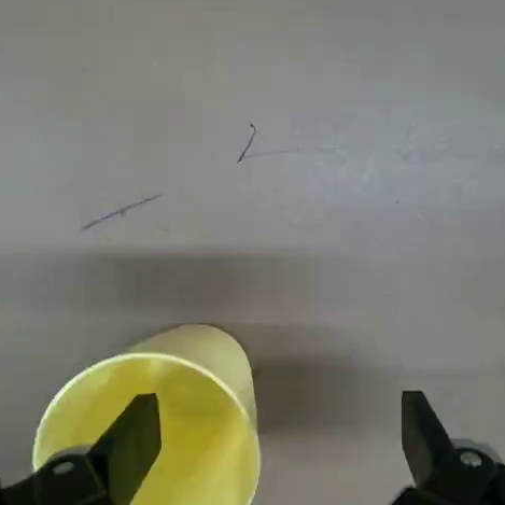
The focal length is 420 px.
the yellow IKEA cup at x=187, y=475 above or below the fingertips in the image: below
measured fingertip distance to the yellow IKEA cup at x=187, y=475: 63 millimetres
